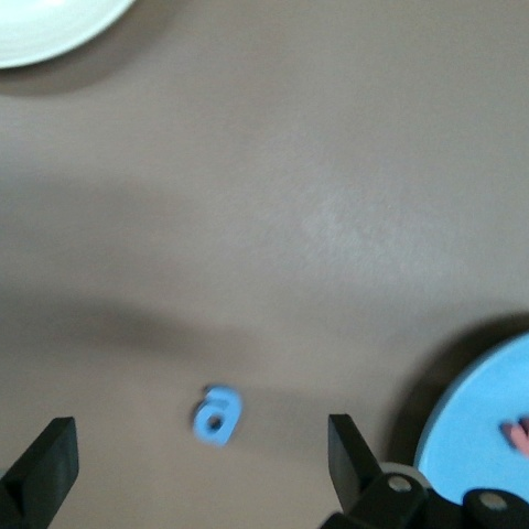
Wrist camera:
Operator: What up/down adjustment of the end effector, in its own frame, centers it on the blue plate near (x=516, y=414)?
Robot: Down 5.0cm.
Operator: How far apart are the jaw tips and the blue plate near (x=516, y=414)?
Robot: Around 22.8cm.
